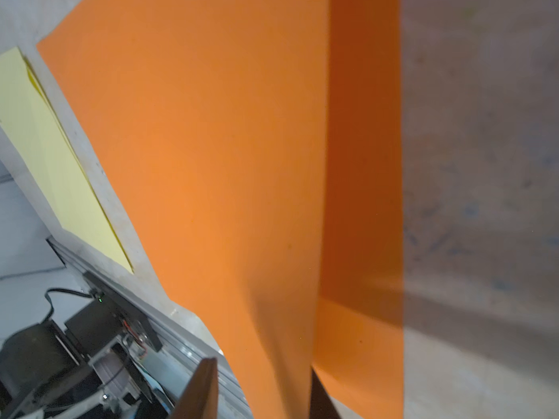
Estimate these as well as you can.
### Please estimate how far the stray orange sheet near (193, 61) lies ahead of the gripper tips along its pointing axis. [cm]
2.5 cm.

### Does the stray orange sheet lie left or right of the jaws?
Left.

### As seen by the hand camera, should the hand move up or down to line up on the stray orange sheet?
Up.

